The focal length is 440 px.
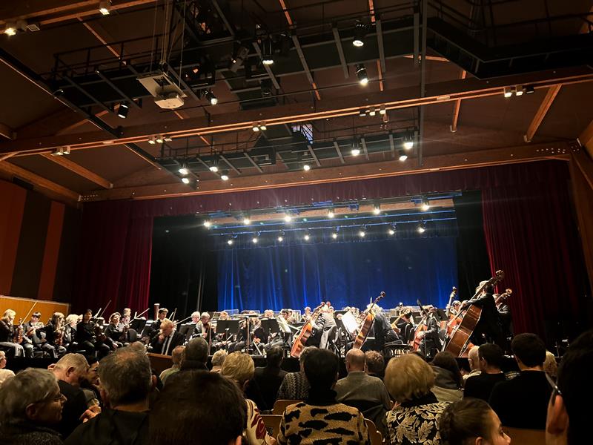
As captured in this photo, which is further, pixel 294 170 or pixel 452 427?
pixel 294 170

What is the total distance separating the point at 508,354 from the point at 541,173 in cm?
476

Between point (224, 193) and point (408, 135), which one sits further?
point (224, 193)

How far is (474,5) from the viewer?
249 inches

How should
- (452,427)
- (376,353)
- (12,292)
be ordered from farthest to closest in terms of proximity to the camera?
1. (12,292)
2. (376,353)
3. (452,427)

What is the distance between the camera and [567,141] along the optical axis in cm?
955

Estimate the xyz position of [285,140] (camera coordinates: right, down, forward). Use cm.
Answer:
(-25, -177, 943)

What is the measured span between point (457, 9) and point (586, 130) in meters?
4.12

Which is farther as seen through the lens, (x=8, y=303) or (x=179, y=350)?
(x=8, y=303)

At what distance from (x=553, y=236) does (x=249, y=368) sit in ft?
30.3

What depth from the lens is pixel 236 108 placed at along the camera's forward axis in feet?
33.3

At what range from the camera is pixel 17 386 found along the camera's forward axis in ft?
6.04

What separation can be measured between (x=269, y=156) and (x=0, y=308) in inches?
277

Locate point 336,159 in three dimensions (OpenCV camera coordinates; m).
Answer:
(1.02, -1.64, 11.24)

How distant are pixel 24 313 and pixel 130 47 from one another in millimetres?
6935

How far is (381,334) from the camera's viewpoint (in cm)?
820

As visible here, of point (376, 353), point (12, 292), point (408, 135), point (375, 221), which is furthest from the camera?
point (375, 221)

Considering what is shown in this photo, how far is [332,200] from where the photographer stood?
1127cm

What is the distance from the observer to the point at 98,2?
570 centimetres

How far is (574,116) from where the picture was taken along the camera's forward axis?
869cm

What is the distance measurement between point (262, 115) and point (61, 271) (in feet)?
26.1

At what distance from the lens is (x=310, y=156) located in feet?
33.3

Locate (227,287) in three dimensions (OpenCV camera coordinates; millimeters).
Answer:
(-2511, 2375, 15938)
